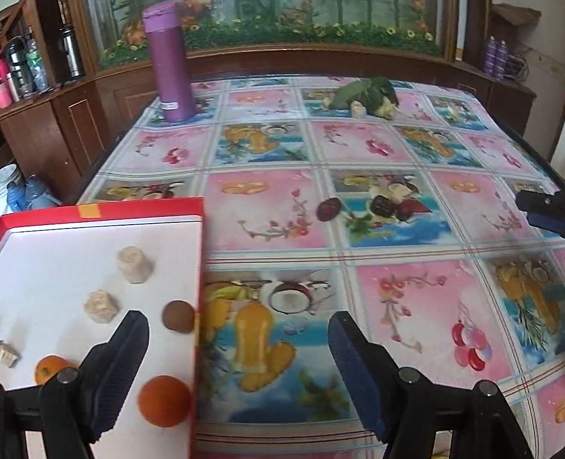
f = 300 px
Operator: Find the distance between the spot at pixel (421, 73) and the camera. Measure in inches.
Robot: 48.9 in
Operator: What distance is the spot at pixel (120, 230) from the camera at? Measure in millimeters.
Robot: 270 mm
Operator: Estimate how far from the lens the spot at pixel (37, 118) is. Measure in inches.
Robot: 40.0 in
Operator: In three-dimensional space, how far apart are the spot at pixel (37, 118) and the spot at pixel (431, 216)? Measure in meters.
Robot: 1.606 m
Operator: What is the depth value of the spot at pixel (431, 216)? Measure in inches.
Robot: 11.9 in
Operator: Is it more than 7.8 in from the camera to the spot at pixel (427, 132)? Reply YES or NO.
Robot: YES
